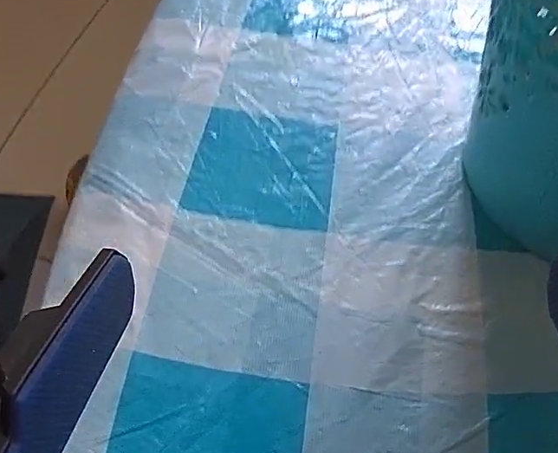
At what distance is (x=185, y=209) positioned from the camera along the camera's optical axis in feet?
0.640

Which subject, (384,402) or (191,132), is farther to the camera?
(191,132)

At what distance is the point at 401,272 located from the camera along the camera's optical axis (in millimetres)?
182

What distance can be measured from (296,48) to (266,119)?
5.1 centimetres

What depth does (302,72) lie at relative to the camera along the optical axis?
239 millimetres

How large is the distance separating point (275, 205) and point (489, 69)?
0.299 ft

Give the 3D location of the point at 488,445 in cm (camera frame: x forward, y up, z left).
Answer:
(14.5, -7.0, -6.0)

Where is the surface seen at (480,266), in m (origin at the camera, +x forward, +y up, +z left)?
(0.183, -0.016, -0.071)

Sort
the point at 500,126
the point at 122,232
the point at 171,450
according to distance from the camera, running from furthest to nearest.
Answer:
the point at 122,232 → the point at 500,126 → the point at 171,450

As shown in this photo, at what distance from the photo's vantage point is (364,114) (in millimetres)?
225

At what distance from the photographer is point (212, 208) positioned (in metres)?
0.196

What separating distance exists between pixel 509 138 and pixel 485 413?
91 millimetres

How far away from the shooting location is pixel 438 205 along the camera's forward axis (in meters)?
0.198

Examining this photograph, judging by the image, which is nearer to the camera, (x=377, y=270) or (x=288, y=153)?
(x=377, y=270)

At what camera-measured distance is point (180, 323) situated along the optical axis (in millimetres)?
169

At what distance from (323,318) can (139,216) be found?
75mm

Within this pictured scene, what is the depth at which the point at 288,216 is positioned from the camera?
19.5 cm

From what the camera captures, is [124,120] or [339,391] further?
[124,120]

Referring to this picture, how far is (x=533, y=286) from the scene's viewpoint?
177 mm

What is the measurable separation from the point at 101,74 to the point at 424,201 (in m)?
0.809

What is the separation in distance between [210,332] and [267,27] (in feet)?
0.532

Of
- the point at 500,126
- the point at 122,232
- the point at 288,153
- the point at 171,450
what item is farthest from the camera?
the point at 288,153

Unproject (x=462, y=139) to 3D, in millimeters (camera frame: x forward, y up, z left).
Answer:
(218, 36, -79)
